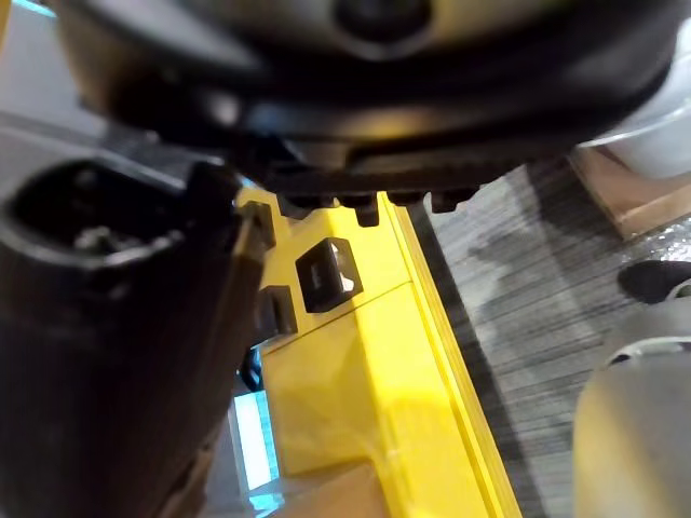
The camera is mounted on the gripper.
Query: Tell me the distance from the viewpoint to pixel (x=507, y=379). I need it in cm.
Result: 68.1 cm
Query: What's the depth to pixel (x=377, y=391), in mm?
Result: 517 mm
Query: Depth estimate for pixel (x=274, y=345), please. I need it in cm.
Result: 71.8 cm
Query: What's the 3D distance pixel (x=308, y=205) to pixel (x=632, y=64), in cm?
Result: 8.5 cm
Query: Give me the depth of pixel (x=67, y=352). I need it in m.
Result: 0.039 m
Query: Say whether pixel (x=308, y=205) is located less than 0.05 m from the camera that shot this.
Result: no
